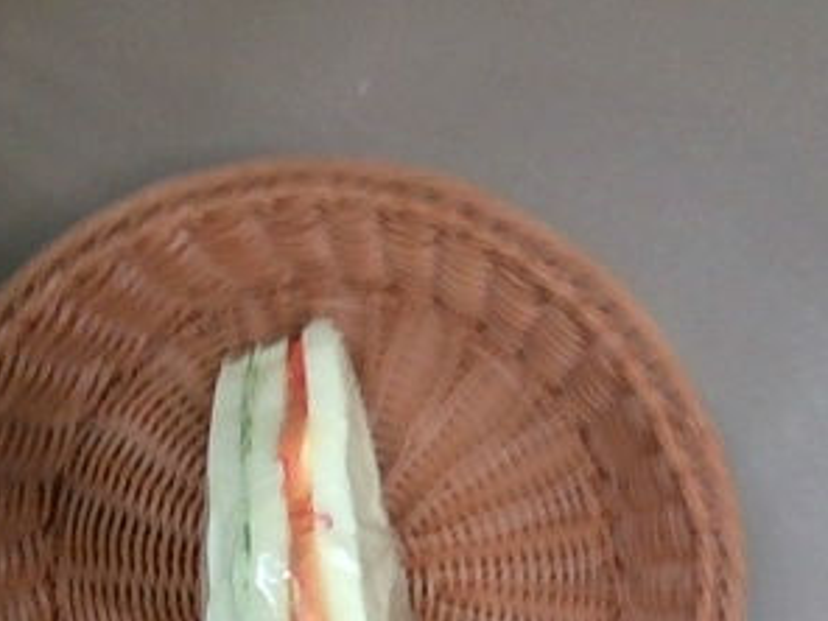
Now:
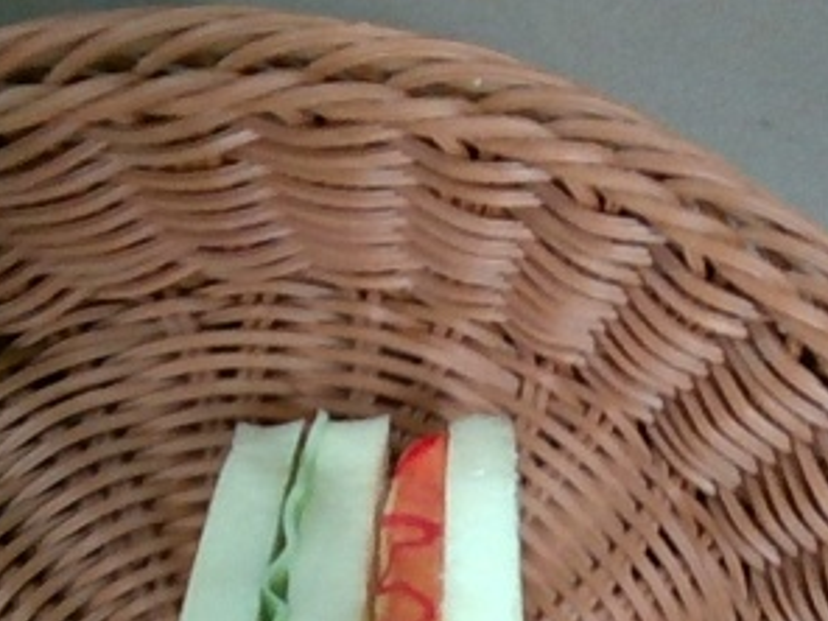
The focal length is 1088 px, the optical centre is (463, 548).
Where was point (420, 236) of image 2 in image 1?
[282, 253]
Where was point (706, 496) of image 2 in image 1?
[462, 322]
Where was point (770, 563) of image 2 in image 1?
[506, 342]
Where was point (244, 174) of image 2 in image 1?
[191, 256]
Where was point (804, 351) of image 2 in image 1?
[460, 237]
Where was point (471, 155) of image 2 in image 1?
[278, 209]
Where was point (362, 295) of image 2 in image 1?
[273, 290]
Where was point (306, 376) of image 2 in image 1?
[258, 338]
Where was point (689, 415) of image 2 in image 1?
[431, 285]
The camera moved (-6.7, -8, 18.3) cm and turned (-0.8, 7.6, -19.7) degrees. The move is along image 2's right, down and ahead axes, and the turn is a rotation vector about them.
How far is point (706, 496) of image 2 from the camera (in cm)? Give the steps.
Match in image 1: (462, 322)
Lens distortion: small
With the camera's turn undone = (462, 322) rotated by (0.8, -7.6, 19.7) degrees = (399, 294)
Parallax in x = 399 - 706 = -307 px
Pixels from centre = 399 - 463 = -64 px
Depth = (focal length * move right - pixels from centre * move ahead) / parallax = (1088 * (-6.7) - (-64) * 18.3) / (-307) = (-7289.6 - (-1171.2)) / (-307) = -6118.4 / (-307) = 19.9 cm
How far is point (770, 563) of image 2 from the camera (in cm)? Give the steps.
Match in image 1: (506, 342)
Lens distortion: small
With the camera's turn undone = (506, 342) rotated by (0.8, -7.6, 19.7) degrees = (434, 329)
Parallax in x = 434 - 770 = -336 px
Pixels from centre = 434 - 463 = -29 px
Depth = (focal length * move right - pixels from centre * move ahead) / parallax = (1088 * (-6.7) - (-29) * 18.3) / (-336) = (-7289.6 - (-530.7)) / (-336) = -6758.9 / (-336) = 20.1 cm
